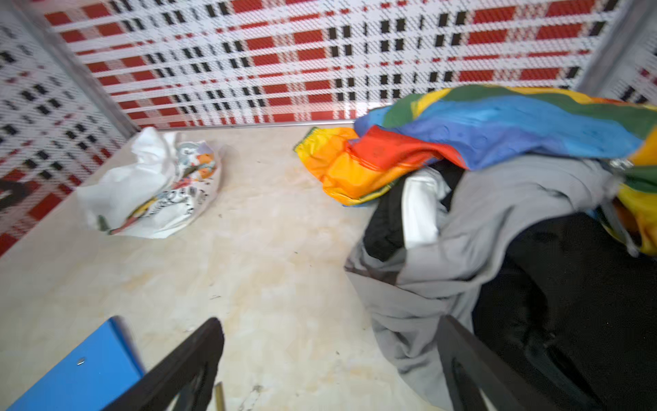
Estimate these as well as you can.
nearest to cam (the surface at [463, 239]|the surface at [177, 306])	the surface at [463, 239]
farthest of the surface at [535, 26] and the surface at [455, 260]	the surface at [535, 26]
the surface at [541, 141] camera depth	7 in
